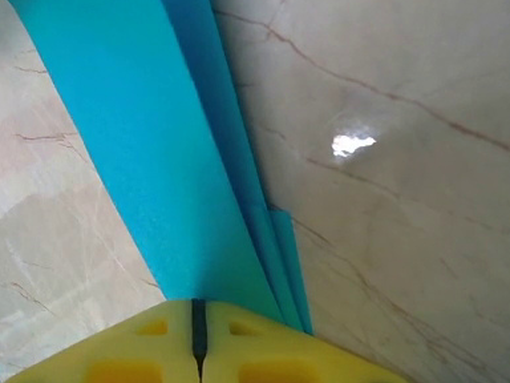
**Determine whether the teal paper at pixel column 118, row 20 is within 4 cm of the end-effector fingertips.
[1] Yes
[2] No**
[2] No

